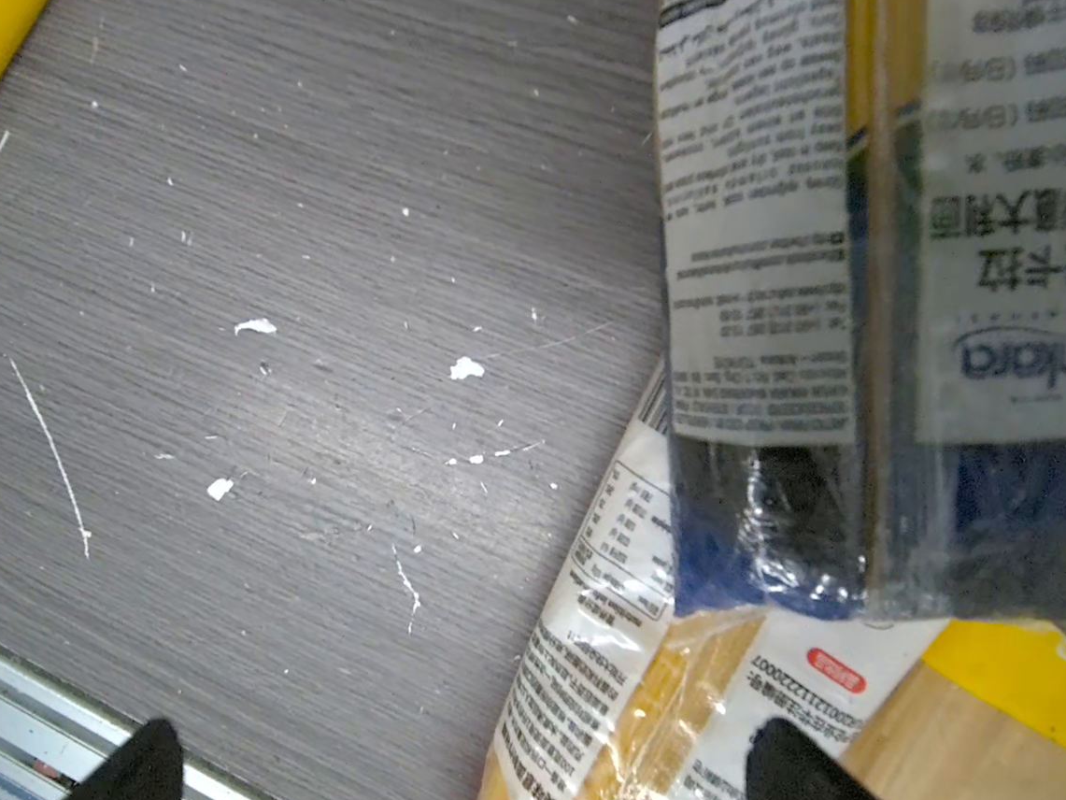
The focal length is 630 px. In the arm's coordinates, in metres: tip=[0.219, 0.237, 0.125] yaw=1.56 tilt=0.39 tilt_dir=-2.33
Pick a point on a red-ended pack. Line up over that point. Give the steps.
Red-ended pack: pixel (592, 757)
Going straight down, the gripper lands at: (565, 482)
Error right in the image ≈ 0.015 m
Error up in the image ≈ -0.052 m
Image right, in the arm's axes = (cos(yaw), sin(yaw)) = (cos(1.56), sin(1.56)) = (0.011, 1.000)
Image up, in the arm's axes = (-sin(yaw), cos(yaw)) = (-1.000, 0.011)
Move = error right × image right + error up × image up = 0.015 × (0.011, 1.000) + (-0.052) × (-1.000, 0.011) = (0.052, 0.014) m
New position = tip + move = (0.219, 0.237) + (0.052, 0.014) = (0.271, 0.251) m
Length of the move = √(0.052² + 0.014²) = 0.054 m
Lined up already (within 0.02 m)? 0.054 ≥ 0.02, so no
